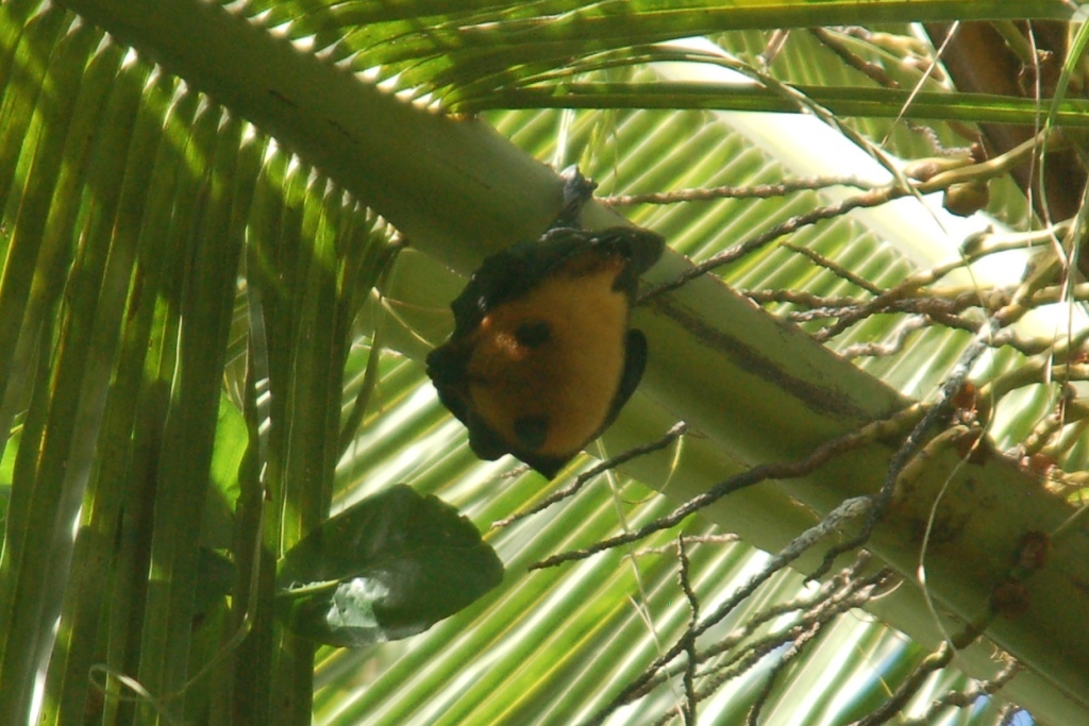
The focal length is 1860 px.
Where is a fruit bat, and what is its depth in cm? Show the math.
Pixel: (547, 342)
Endpoints: (482, 457), (619, 226)
Apparent size = √((619 − 482)² + (457 − 226)²) = 269 px
Physical size ≈ 18.5 cm
Distance from the camera = focal length × physical size ÷ apparent size = 1860 × 18.5 ÷ 269 = 127.9 cm
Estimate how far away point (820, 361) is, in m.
1.371
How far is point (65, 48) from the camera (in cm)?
123.9
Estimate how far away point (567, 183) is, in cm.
133.4
